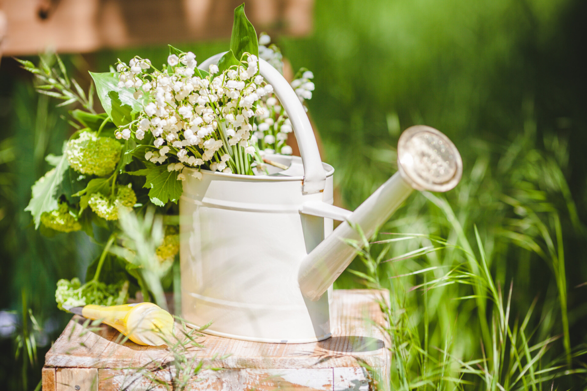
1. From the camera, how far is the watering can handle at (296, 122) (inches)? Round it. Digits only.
27
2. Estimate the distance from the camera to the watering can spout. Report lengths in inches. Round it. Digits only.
24
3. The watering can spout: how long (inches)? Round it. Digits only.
8
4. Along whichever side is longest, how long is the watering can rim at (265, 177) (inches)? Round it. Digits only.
7
